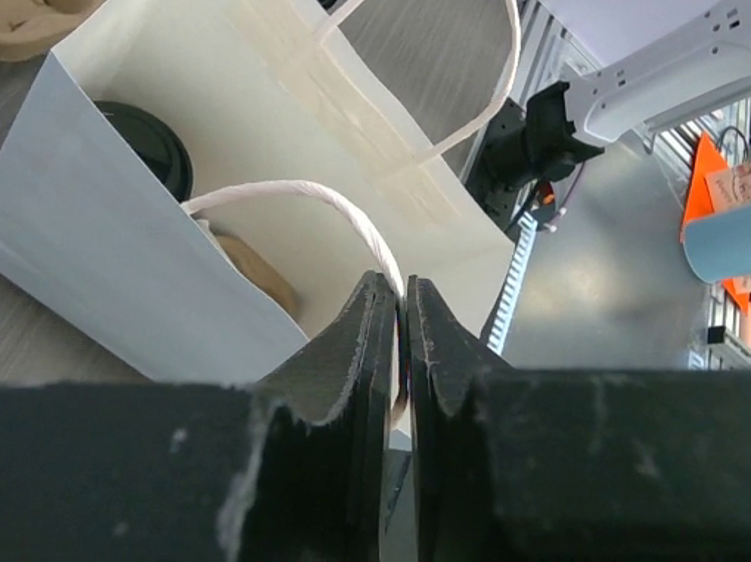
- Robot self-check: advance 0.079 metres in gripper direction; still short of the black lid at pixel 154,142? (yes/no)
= yes
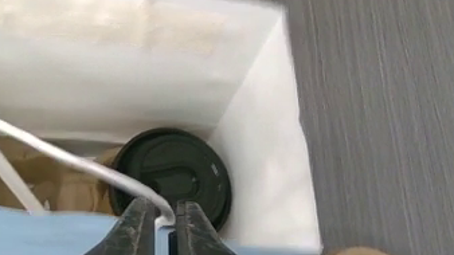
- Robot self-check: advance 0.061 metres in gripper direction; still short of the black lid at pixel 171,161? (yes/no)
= yes
